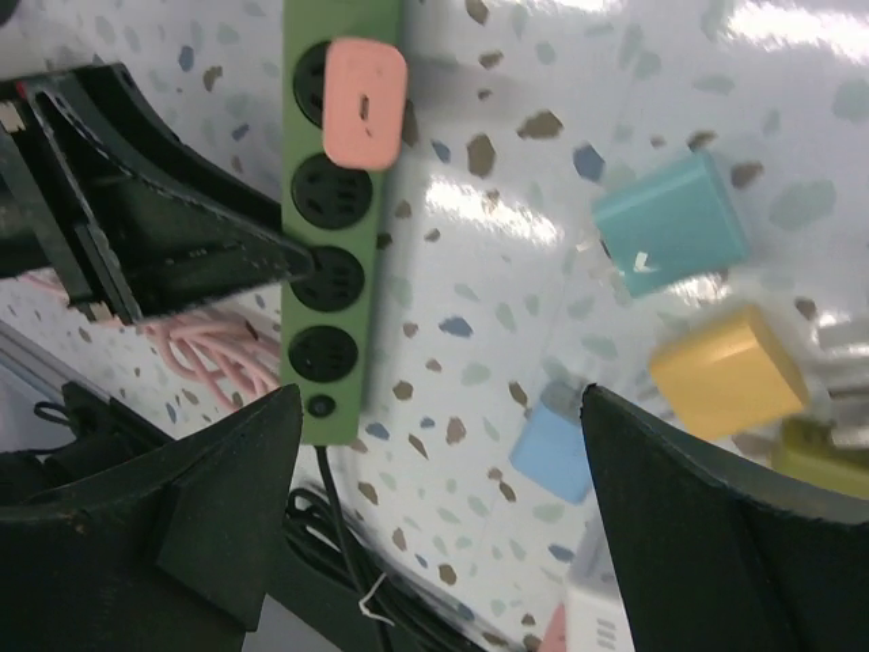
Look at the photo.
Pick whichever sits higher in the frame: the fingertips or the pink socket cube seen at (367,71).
the pink socket cube seen at (367,71)
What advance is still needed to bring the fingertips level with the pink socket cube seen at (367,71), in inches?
around 4.1 inches
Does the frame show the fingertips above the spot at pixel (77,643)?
yes
